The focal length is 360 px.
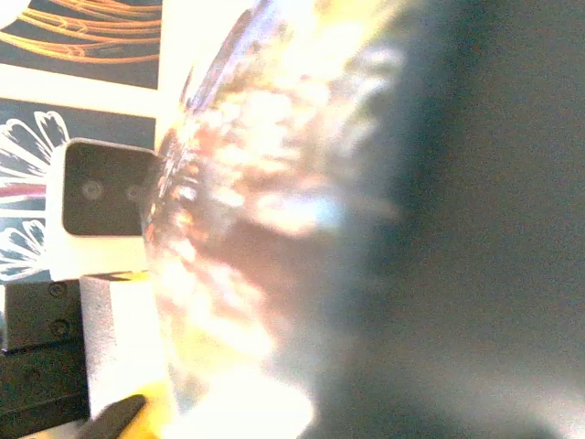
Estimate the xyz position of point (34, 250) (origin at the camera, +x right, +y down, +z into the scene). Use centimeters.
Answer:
(-42.9, 4.5, 59.4)

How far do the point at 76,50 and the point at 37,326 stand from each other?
0.55 meters

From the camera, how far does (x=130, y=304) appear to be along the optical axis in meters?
0.10

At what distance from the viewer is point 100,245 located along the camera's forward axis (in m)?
0.16

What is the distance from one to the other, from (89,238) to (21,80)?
523mm

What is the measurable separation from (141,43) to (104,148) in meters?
0.49

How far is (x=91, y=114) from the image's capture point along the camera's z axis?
22.12 inches

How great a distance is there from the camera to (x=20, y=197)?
0.56 m

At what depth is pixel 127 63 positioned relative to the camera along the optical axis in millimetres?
557

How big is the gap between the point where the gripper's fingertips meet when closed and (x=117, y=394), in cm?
5.0

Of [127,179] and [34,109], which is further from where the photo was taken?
[34,109]

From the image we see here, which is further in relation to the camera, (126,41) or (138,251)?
(126,41)

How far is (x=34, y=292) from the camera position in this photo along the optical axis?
0.13 m

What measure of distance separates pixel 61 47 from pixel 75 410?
22.51 inches

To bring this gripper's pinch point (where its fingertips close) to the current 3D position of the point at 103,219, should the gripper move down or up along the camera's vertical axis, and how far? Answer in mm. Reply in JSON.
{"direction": "up", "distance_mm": 36}

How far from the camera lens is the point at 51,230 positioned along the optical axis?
153 mm

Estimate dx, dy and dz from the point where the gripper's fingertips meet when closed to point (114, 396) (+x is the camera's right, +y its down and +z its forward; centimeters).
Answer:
(-5.0, 1.2, 0.4)

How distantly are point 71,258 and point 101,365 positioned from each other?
0.217 feet

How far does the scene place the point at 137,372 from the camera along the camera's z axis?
9.5 cm

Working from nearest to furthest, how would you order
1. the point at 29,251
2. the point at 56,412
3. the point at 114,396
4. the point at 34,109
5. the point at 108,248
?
1. the point at 114,396
2. the point at 56,412
3. the point at 108,248
4. the point at 34,109
5. the point at 29,251

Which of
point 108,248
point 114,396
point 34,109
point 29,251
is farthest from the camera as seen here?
point 29,251

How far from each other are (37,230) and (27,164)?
0.354 ft

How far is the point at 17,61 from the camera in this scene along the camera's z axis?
1.687 ft

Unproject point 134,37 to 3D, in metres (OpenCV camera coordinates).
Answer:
(-0.242, -0.286, 0.549)

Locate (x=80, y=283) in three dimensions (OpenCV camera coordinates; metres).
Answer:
(-0.075, 0.021, 0.127)

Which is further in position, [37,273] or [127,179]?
[37,273]
